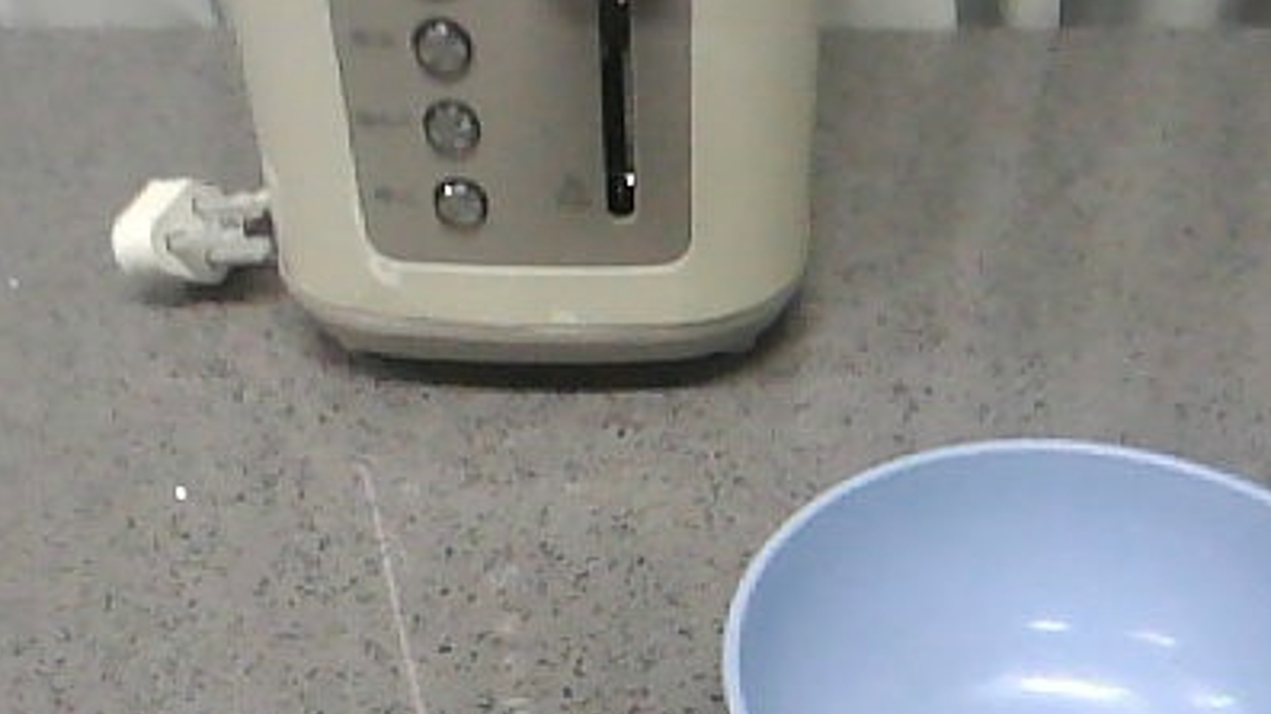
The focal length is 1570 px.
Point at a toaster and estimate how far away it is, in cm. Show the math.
Pixel: (526, 49)
Edge pixels: (251, 100), (811, 100)
Size in pixels = 811 - 251 = 560 px
Real size ≈ 13.8 cm
Distance = focal length * real size / size in pixels = 1570 * 13.8 / 560 = 38.7 cm
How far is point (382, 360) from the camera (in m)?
0.45
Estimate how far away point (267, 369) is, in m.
0.45
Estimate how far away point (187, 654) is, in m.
0.36
